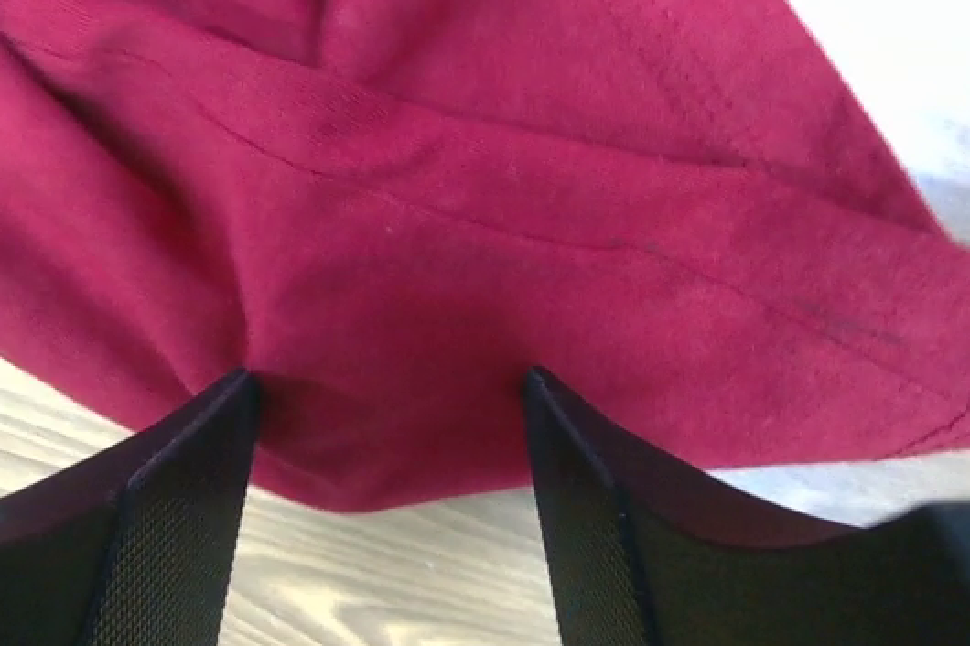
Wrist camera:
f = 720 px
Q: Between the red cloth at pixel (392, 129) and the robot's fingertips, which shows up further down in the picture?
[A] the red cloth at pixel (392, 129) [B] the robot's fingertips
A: [B]
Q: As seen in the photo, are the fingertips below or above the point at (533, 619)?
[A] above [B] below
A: [A]
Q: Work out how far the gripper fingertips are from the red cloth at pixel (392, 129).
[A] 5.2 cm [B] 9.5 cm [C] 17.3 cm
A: [A]
